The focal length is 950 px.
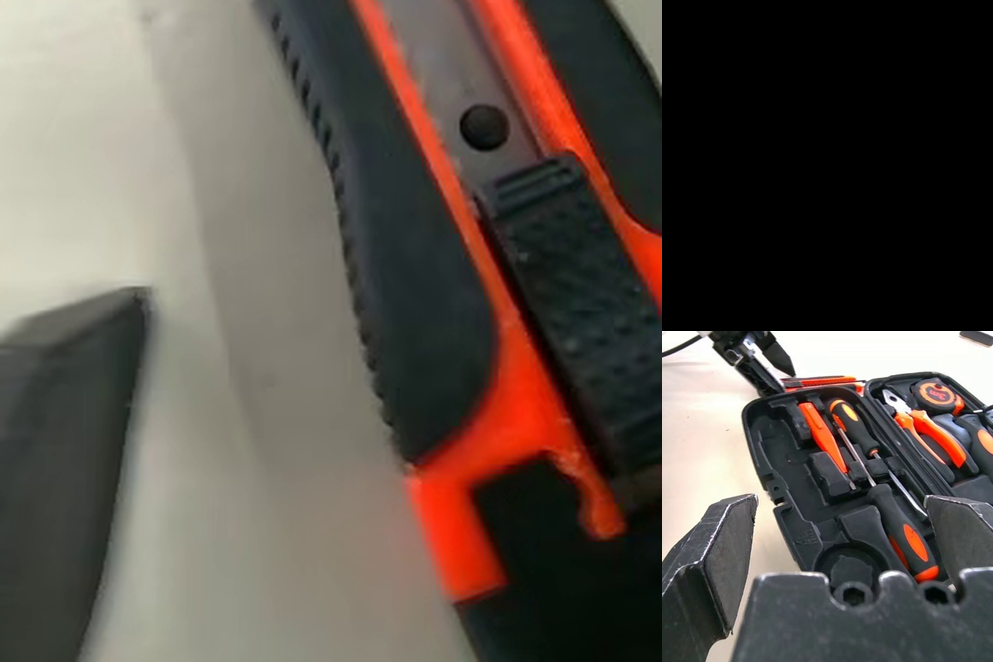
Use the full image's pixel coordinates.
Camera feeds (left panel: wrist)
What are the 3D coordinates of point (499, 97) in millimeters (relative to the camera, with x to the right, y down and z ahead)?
(17, -23, 93)

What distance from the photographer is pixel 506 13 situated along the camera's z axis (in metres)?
0.093

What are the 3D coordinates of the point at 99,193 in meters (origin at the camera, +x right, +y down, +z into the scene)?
(-0.026, -0.016, 0.108)

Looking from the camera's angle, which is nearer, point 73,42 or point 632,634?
point 632,634

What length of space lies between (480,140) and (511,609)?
0.045 m

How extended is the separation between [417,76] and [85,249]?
4.2 cm

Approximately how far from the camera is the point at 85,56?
0.364ft

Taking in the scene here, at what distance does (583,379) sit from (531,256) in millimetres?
12

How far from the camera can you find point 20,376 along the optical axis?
0.079 metres

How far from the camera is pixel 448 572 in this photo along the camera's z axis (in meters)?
0.088

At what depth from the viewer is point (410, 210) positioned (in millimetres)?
90

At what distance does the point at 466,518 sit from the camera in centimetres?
8.7

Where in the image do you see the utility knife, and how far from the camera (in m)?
[504,225], 0.089 m

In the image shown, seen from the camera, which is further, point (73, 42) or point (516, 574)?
point (73, 42)

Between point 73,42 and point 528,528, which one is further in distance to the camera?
point 73,42

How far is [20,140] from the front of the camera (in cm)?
10.9

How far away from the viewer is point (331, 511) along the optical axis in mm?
103

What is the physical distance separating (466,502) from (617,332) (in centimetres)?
2.1
